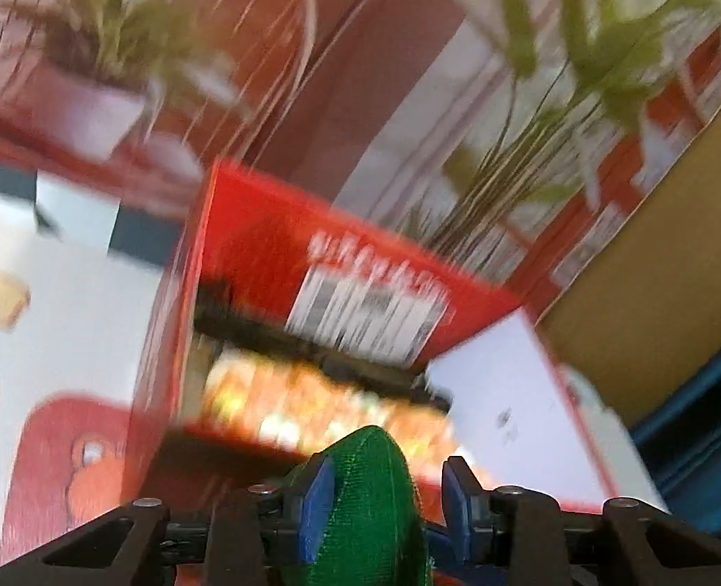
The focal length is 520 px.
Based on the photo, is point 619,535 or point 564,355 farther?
point 564,355

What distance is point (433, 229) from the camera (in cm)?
71.6

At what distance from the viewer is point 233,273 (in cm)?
40.8

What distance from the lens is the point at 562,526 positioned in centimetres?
7.9

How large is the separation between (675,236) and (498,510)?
31.80 inches

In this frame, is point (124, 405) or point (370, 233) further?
point (370, 233)

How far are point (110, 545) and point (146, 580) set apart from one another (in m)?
0.014

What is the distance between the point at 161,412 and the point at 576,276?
0.755 meters

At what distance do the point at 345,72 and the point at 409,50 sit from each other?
78 mm

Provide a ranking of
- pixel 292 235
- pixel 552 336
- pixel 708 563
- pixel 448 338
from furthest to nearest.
pixel 552 336 > pixel 448 338 > pixel 292 235 > pixel 708 563

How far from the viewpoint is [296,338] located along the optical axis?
0.410m

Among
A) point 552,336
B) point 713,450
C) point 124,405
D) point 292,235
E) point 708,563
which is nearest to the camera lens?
point 708,563

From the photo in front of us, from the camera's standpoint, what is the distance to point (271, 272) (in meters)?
0.414

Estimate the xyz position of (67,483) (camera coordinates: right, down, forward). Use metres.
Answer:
(-0.165, 0.101, 0.243)

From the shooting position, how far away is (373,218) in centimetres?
69.4

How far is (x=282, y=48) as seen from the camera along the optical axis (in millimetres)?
533

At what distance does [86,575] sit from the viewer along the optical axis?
0.060 m

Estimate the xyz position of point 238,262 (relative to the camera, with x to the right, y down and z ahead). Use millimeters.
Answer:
(-96, -25, 404)

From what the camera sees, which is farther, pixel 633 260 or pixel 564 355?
pixel 564 355

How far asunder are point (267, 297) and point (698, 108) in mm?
678

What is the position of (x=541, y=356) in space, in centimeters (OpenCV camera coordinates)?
(15.8, 5.4, 43.5)

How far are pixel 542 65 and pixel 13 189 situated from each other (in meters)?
0.599

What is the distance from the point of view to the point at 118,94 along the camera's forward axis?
0.519 metres
